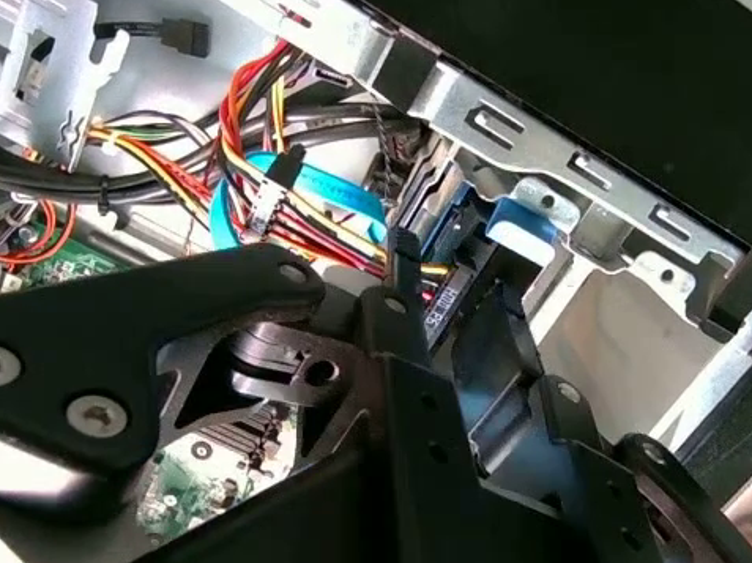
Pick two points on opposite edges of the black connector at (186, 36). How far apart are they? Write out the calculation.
Actual size ~ 2.1 cm
Edges: (161, 31), (210, 42)
Size in pixels = sqrt((210 - 161)**2 + (42 - 31)**2) = 50 px
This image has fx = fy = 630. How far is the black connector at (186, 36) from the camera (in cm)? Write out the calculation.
Depth = focal length * actual size / size in pixels = 630 * 2.1 / 50 = 26.5 cm
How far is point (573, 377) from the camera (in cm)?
26.9
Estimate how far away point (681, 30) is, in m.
0.118
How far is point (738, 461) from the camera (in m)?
0.157
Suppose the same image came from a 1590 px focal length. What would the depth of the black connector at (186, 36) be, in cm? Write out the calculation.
Depth = focal length * actual size / size in pixels = 1590 * 2.1 / 50 = 66.8 cm
